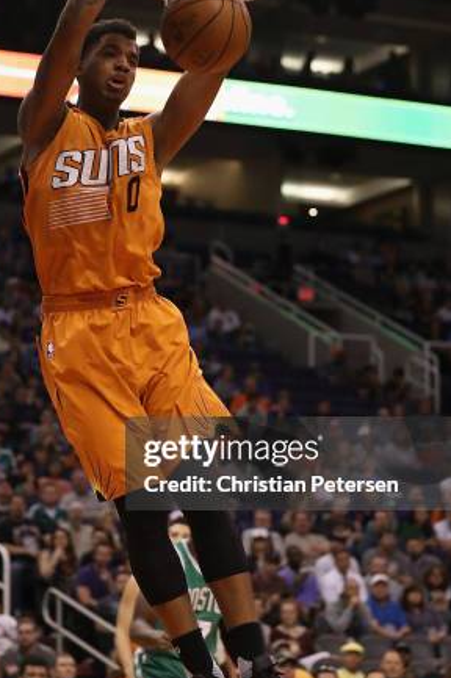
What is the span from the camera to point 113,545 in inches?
531

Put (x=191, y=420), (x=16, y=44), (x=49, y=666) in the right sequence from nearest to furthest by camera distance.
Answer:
(x=191, y=420) < (x=49, y=666) < (x=16, y=44)

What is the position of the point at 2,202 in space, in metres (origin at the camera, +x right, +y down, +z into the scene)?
(-3.41, -2.08, 25.27)

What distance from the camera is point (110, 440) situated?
5.26 meters

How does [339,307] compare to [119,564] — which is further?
[339,307]

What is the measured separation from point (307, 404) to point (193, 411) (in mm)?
14758

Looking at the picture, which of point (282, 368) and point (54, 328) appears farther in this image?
point (282, 368)

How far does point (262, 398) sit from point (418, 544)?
3.63 meters

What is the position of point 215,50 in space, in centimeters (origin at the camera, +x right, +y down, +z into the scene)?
(-3, -93, 531)

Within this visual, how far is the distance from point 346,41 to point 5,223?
26.4 ft

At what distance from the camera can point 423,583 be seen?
14.6m

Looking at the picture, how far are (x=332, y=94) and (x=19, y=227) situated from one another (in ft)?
19.7

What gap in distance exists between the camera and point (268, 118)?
19.7 meters

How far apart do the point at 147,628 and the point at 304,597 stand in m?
4.96

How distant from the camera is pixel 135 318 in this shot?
17.8 ft

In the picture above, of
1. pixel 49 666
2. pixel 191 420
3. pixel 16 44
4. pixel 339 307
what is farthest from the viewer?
pixel 339 307

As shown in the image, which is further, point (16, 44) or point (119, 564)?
point (16, 44)

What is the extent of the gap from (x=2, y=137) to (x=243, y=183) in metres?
4.41

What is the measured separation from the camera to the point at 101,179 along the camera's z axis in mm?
5422

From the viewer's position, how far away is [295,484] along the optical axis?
52.6ft

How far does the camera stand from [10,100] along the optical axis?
20978mm

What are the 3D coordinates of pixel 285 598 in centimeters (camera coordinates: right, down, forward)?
(46, 200, 1282)

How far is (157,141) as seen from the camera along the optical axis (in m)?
5.61
